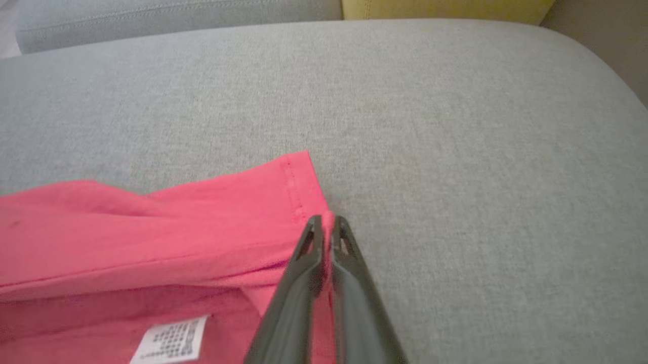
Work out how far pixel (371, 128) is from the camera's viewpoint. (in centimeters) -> 18.1 centimeters.
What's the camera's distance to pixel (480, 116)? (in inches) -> 7.4 inches or so.
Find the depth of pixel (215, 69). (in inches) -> Close to 8.6 inches.
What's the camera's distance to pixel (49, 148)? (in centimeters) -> That's 18.0 centimeters.
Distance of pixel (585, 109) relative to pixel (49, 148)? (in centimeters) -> Somewhere around 42.8 centimeters.
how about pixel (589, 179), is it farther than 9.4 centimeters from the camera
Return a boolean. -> true
